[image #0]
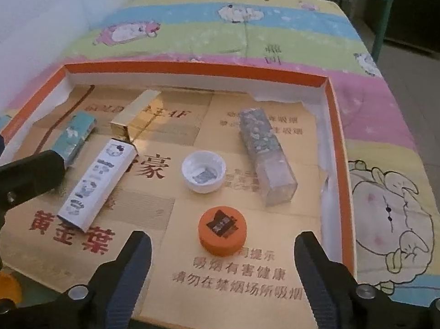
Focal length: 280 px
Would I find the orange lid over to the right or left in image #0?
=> Left.
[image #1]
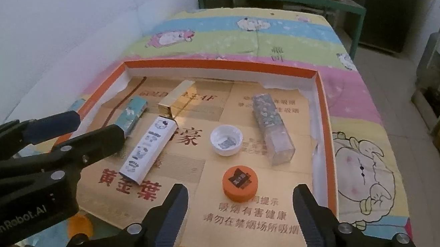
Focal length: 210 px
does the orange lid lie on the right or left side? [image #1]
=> Left.
